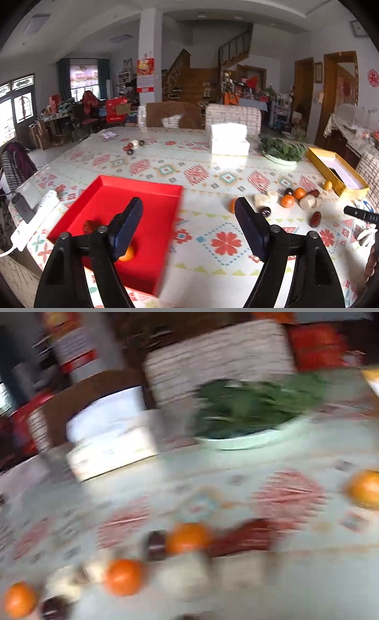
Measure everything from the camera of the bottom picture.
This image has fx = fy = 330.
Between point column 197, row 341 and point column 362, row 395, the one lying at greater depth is point column 197, row 341.
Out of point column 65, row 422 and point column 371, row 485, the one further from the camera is point column 65, row 422.
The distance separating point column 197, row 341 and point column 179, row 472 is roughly 63.9 cm.
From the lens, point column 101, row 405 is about 51.4 cm away.
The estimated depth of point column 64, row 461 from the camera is 72.0 cm.
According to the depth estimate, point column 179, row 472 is 42.0 cm from the camera.
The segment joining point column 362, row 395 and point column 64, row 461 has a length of 62.1 cm.
